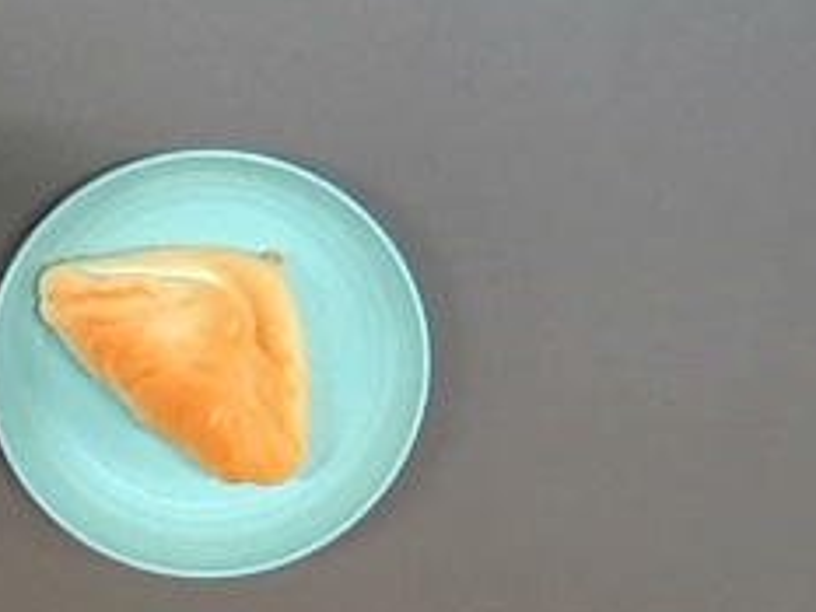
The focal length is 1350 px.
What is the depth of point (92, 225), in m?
0.609
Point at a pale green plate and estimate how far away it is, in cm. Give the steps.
Position in the image: (96, 466)
Edges: (206, 152), (206, 575)
Apparent size = 575 - 152 = 423 px
True size ≈ 19.9 cm
Distance = focal length * true size / apparent size = 1350 * 19.9 / 423 = 63.5 cm
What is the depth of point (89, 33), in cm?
60.3
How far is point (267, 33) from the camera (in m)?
0.606
